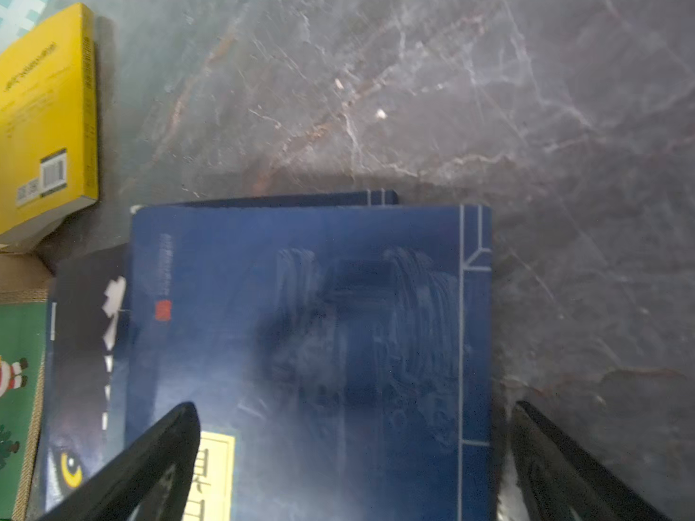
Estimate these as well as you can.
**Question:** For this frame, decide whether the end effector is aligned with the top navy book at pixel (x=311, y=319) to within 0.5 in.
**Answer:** no

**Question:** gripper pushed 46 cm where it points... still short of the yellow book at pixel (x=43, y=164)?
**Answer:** no

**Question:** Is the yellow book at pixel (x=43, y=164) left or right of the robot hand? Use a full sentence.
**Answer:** To reach the yellow book at pixel (x=43, y=164), the hand has to go left.

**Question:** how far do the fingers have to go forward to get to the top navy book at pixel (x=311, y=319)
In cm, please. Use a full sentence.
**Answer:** The along-axis distance from the fingertips to the top navy book at pixel (x=311, y=319) works out to 2.0 cm.

